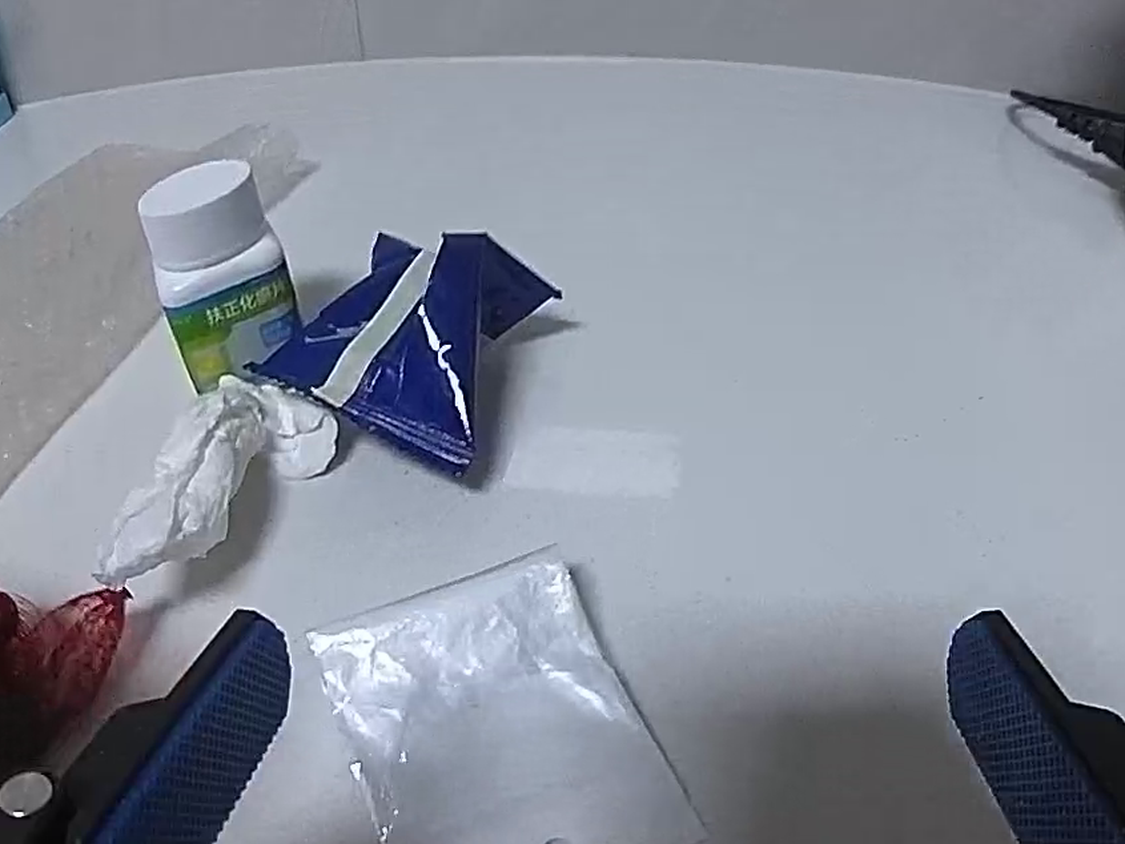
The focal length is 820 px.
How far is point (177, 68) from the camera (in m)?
0.482
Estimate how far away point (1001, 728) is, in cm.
9.4
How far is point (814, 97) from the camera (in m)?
0.423
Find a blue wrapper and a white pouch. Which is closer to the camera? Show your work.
Blue wrapper: pixel (388, 354), depth ~ 22.0 cm
White pouch: pixel (513, 775), depth ~ 15.8 cm
Comparison: 15.8 < 22.0
Closer to the camera: white pouch
